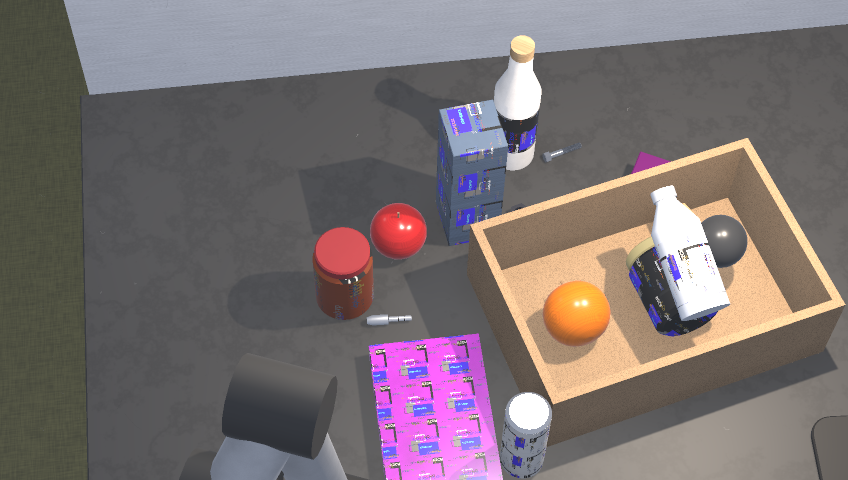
Operator: What's the range from the camera to the can seen at (525, 434)?
(a) 4.4 m (b) 1.8 m (c) 6.7 m (d) 2.8 m
Robot: b
Operator: So is the bottle seen at (519, 103) further from the camera than 4 m, would you say?
(a) Yes (b) No
Robot: b
Operator: Give me the range from the camera to the surface at (608, 183).
(a) 2.0 m (b) 8.7 m (c) 4.2 m
Robot: a
Operator: What distance is the surface at (524, 122) from the camera at?
(a) 1.4 m (b) 2.1 m
Robot: b
Operator: The jar seen at (343, 273) nearer to the lens than the surface at (55, 164)?
(a) No (b) Yes
Robot: b
